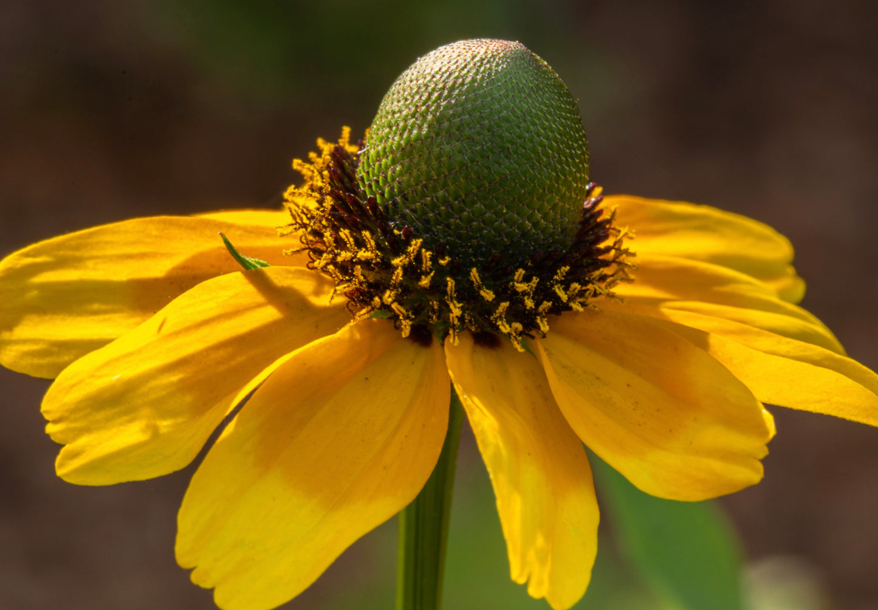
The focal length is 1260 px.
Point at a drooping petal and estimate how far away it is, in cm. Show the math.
Location: (181, 372)
Edges: (58, 456), (321, 277)
Span in the image = √((321 - 58)² + (456 - 277)²) = 318 px
Actual span ≈ 2.3 cm
Depth = focal length × actual span / span in the image = 1260 × 2.3 / 318 = 9.1 cm
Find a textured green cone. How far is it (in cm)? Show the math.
Location: (480, 152)
Edges: (390, 89), (577, 222)
Span in the image = √((577 - 390)² + (222 - 89)²) = 229 px
Actual span ≈ 1.8 cm
Depth = focal length × actual span / span in the image = 1260 × 1.8 / 229 = 9.9 cm
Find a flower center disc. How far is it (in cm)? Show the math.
Location: (463, 201)
Edges: (289, 227), (592, 185)
Span in the image = √((592 - 289)² + (227 - 185)²) = 306 px
Actual span ≈ 2.4 cm
Depth = focal length × actual span / span in the image = 1260 × 2.4 / 306 = 9.9 cm
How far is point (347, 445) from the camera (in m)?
0.089
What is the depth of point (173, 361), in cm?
9.0
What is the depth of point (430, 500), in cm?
9.7
